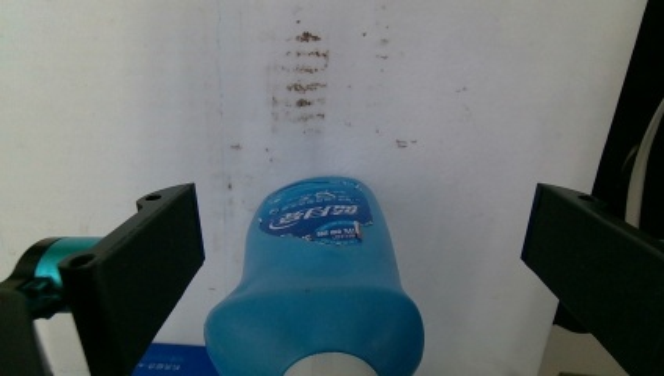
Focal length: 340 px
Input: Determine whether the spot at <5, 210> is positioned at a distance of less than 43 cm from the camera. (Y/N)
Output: Y
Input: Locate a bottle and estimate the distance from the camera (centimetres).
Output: <321, 274>, 12.7 cm
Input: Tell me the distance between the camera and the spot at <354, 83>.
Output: 24.8 cm
